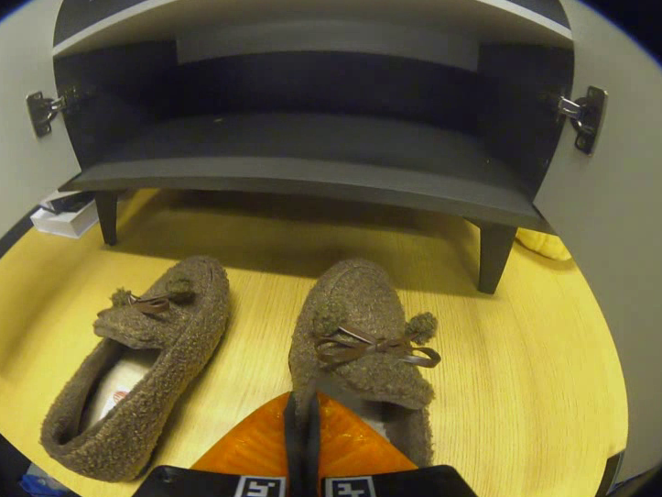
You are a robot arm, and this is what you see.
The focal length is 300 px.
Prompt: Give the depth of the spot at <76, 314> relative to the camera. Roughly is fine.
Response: 21 centimeters

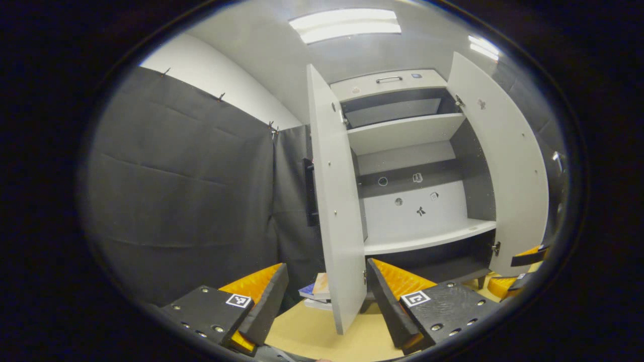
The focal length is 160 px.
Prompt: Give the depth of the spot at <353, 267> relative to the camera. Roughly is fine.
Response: 34 centimeters

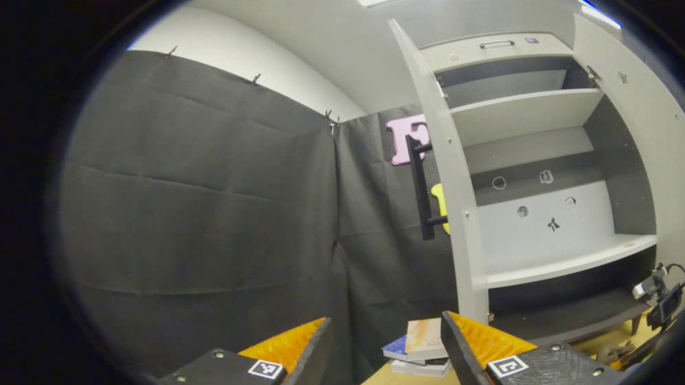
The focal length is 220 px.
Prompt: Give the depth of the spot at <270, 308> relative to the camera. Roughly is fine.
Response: 89 centimeters

